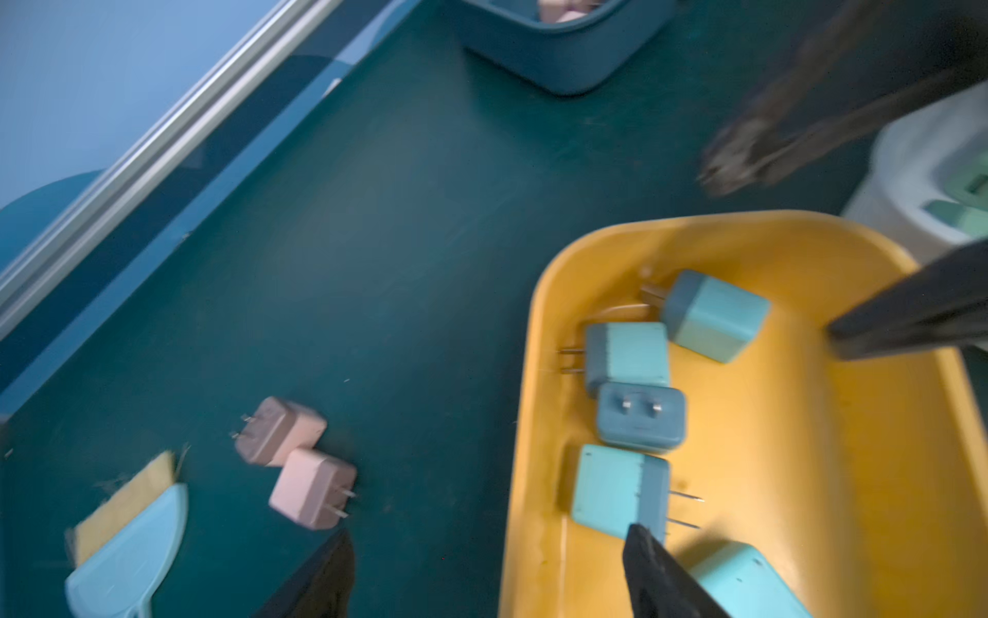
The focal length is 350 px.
What's the grasp width for the light-blue plug seen at (715, 314)? Answer in cm. Answer in JSON. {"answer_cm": 4.1}
Compute the norm of the vector from the light-blue plug seen at (715, 314) to the blue storage box seen at (567, 54). Answer in cm. Answer in JSON. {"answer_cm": 23.5}
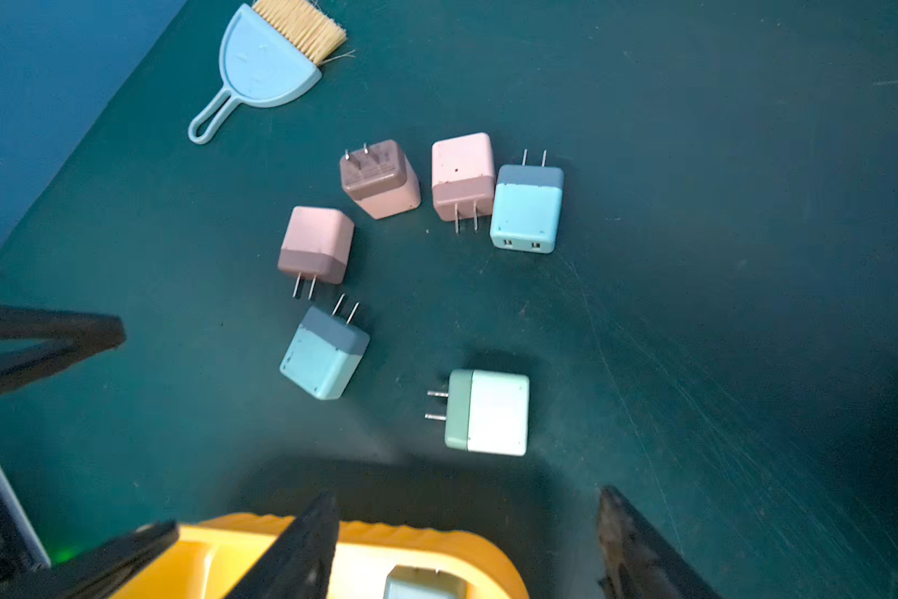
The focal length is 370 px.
What's the grasp width for the pink plug seen at (465, 166)? Answer in cm. Answer in JSON. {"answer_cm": 4.0}
Compute the norm of the vector from the light-blue dustpan seen at (269, 73) to the light-blue plug seen at (526, 212). Answer in cm. Answer in JSON. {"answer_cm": 27.0}
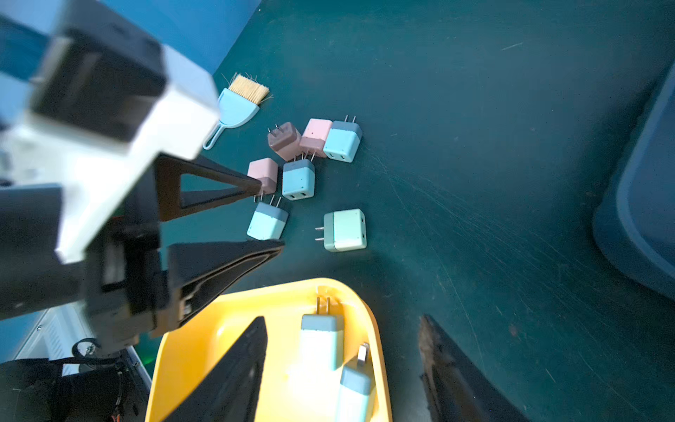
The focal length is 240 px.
What's the grasp width for the blue cube seen at (299, 170)? Answer in cm. Answer in JSON. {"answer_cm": 4.5}
Compute the norm of the vector from the pink cube seen at (263, 169) to the blue cube seen at (299, 170). Answer in cm. Answer in JSON. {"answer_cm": 6.3}
